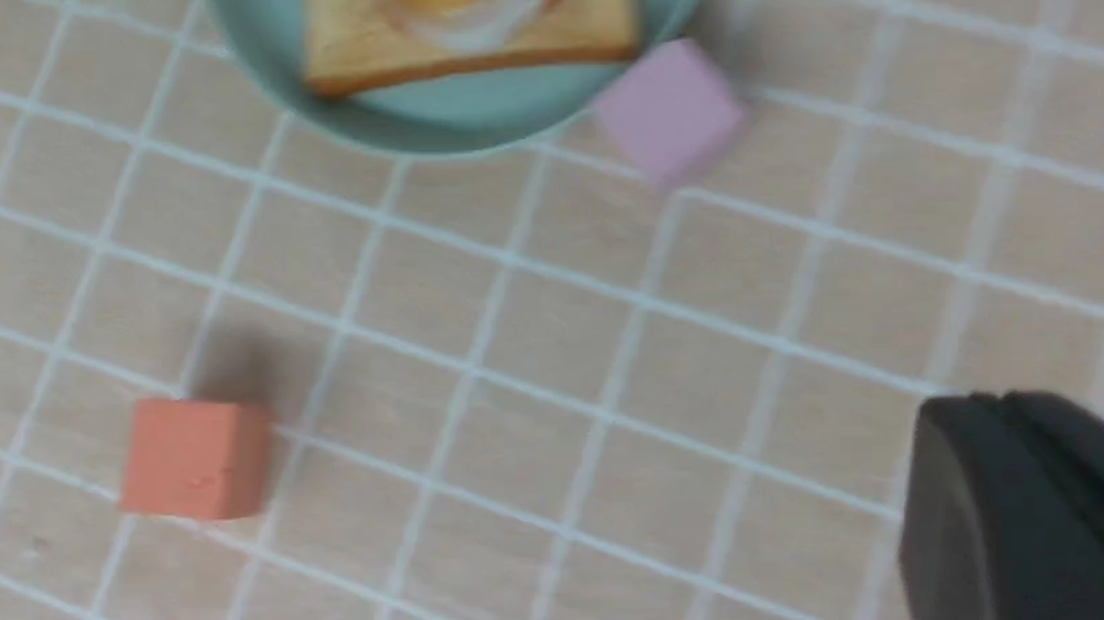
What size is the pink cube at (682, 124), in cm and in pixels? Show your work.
True span ~ 4.0 cm
Opposite edges: (632, 66), (714, 161)
Span in pixels = sqrt((714 - 632)**2 + (161 - 66)**2) = 125 px
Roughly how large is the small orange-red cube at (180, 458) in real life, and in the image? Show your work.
True span ~ 4.6 cm
Opposite edges: (128, 455), (269, 465)
Span in pixels = sqrt((269 - 128)**2 + (465 - 455)**2) = 141 px
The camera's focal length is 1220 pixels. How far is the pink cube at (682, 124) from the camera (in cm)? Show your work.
Depth = focal length * true span / span in pixels = 1220 * 4.0 / 125 = 39.0 cm
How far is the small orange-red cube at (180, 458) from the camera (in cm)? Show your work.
Depth = focal length * true span / span in pixels = 1220 * 4.6 / 141 = 39.8 cm
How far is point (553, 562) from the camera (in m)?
0.399
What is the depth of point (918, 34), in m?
0.407
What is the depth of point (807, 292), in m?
0.400
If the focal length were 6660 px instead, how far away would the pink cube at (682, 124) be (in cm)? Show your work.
Depth = focal length * true span / span in pixels = 6660 * 4.0 / 125 = 213.1 cm
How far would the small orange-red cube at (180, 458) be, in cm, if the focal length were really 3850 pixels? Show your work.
Depth = focal length * true span / span in pixels = 3850 * 4.6 / 141 = 125.6 cm
